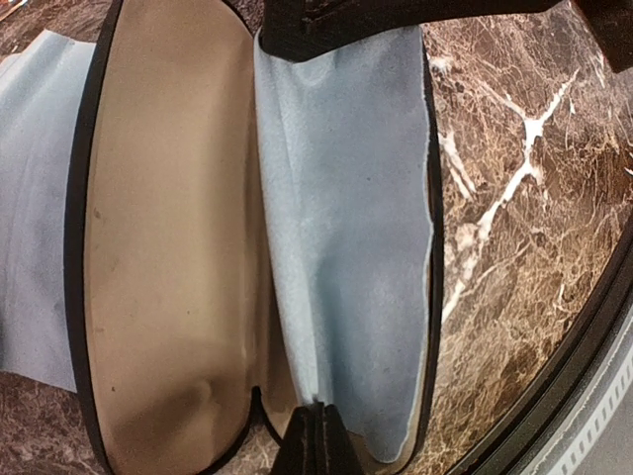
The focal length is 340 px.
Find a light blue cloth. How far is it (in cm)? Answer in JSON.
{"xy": [343, 114], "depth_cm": 9.8}
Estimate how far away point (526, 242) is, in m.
0.150
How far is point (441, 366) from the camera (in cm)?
13.6
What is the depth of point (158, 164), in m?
0.096
